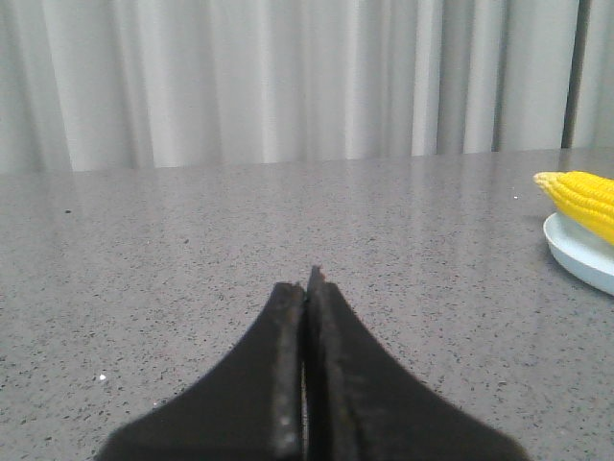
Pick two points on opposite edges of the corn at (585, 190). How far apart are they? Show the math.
Actual span ~ 3.9 cm
Opposite edges: (569, 216), (595, 176)
Span in the image = sqrt((595 - 569)**2 + (216 - 176)**2) = 48 px
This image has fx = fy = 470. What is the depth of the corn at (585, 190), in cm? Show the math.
Distance = focal length * actual span / span in the image = 470 * 3.9 / 48 = 38.2 cm
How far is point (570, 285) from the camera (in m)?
0.341
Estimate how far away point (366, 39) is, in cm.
70.6
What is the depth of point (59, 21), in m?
0.673
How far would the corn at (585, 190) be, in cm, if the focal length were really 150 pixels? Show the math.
Distance = focal length * actual span / span in the image = 150 * 3.9 / 48 = 12.2 cm
